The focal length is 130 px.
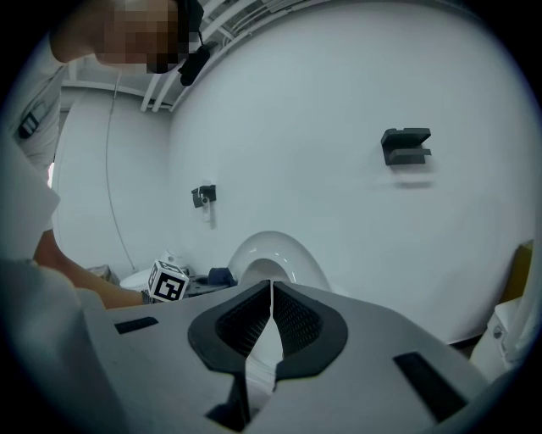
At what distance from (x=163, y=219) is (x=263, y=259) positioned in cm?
171.5

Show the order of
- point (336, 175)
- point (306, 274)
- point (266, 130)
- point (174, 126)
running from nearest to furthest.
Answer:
point (306, 274), point (336, 175), point (266, 130), point (174, 126)

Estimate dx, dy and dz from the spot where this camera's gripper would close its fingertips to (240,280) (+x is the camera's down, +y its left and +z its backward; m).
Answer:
(0.112, 0.081, -0.211)

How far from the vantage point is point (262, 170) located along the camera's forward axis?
0.623m

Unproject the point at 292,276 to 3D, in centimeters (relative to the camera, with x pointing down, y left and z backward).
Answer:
(11.9, -4.1, -25.1)

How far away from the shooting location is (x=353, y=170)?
0.419m

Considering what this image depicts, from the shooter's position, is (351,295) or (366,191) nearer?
(366,191)

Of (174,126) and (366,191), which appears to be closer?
(366,191)

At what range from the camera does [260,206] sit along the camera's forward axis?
2.156 ft

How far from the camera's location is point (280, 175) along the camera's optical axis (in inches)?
22.73

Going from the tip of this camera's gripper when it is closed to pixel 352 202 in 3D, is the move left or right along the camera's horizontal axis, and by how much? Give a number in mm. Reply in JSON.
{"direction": "right", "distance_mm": 307}

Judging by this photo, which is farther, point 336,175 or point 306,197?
point 306,197

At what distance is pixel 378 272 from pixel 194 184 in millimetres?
1351

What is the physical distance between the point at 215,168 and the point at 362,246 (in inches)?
37.93

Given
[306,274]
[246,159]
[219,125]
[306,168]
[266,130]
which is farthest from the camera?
[219,125]

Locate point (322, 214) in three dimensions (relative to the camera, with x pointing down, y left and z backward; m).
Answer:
(-0.021, -0.200, -0.502)

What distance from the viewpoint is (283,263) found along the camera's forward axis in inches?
10.61

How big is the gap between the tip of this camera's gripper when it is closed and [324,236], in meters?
0.455

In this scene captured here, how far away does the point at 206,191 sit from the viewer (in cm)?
79.9

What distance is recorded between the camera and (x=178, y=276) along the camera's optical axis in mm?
221

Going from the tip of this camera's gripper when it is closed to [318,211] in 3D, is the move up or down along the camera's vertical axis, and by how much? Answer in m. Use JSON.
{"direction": "up", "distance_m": 0.085}

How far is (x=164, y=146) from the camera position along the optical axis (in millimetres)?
1329

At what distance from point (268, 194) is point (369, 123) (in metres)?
0.535

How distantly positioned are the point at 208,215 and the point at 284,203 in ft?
1.896

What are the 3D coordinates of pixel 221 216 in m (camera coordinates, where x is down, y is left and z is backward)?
(-0.018, 0.350, -0.836)

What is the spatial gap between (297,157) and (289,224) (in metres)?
0.302

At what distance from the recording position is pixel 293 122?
510 mm
